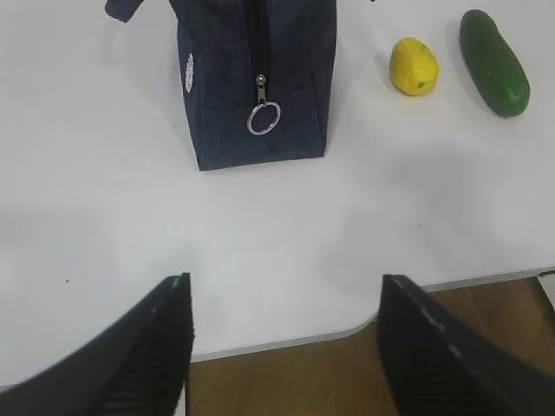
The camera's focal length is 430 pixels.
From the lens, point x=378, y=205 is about 409 mm away.
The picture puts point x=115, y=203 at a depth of 415 mm.
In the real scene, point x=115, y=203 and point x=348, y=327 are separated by 246 mm, point to point.
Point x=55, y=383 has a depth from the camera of 69 mm.
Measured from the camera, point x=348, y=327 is 348 mm away.
